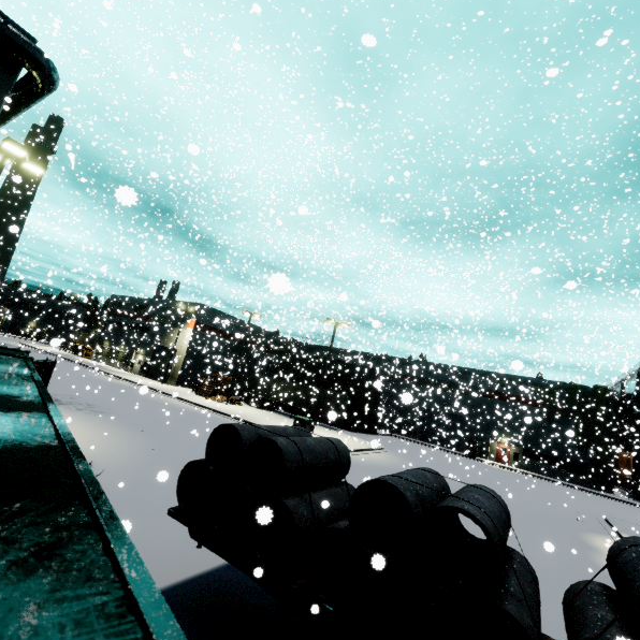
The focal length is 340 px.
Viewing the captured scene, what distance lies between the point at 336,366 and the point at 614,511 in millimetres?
28626

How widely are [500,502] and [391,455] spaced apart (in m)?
25.6

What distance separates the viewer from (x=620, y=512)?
91.4ft

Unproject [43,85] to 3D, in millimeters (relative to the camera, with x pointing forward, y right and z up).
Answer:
(14091, -11633, 9853)

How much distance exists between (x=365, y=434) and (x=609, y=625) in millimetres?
40049

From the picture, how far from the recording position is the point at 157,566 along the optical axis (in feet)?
22.6

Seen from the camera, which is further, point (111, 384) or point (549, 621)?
point (111, 384)

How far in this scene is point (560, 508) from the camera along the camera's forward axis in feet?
77.1

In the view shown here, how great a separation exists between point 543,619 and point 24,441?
38.6 ft

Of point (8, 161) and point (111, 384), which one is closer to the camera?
point (8, 161)

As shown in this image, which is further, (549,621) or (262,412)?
(262,412)

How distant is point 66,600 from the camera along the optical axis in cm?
62

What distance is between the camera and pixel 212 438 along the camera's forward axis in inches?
240

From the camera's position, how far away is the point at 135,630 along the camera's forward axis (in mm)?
589

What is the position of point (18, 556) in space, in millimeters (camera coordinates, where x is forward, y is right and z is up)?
(697, -606, -476)

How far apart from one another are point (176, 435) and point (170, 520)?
1014cm

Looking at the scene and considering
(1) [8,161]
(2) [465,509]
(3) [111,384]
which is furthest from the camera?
(3) [111,384]

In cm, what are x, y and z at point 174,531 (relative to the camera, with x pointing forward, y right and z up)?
(840, -352, -510)

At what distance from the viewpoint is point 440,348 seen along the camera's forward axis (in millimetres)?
5014

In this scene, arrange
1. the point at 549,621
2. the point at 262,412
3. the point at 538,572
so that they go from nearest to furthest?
the point at 549,621
the point at 538,572
the point at 262,412

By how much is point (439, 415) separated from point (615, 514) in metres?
22.1

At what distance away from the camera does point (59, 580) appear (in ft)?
2.17

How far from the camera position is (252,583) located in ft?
23.2
